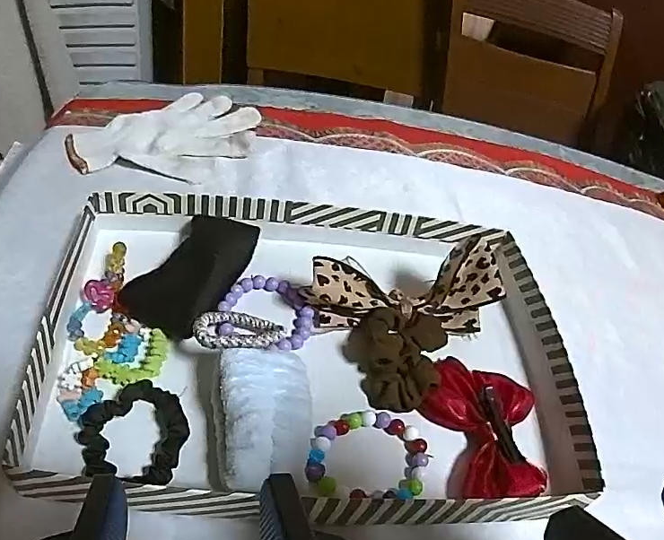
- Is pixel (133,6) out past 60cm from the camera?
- Yes
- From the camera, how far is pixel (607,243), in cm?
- I'd estimate 54.2cm.
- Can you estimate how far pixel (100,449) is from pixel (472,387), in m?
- Estimated: 0.227m.
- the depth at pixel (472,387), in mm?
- It's 339mm away.
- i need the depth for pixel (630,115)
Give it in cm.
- About 91.1cm from the camera.
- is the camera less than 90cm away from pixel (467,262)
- Yes
